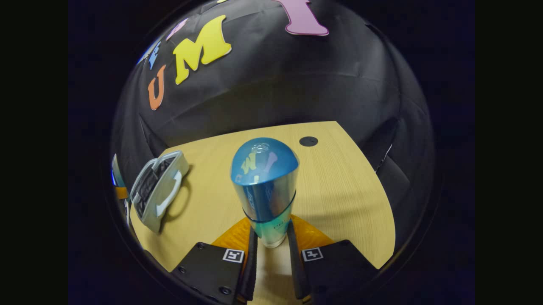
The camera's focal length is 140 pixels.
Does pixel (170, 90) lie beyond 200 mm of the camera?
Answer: Yep
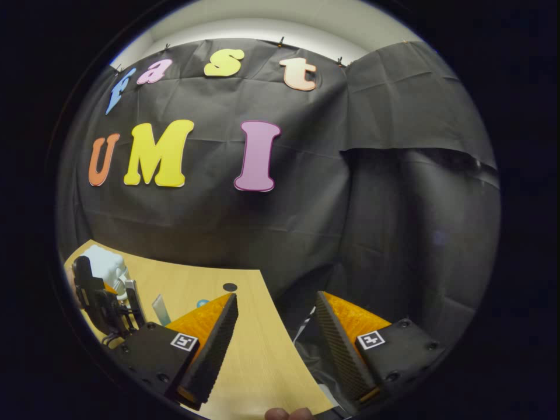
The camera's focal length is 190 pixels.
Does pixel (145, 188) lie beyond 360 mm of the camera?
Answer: Yep
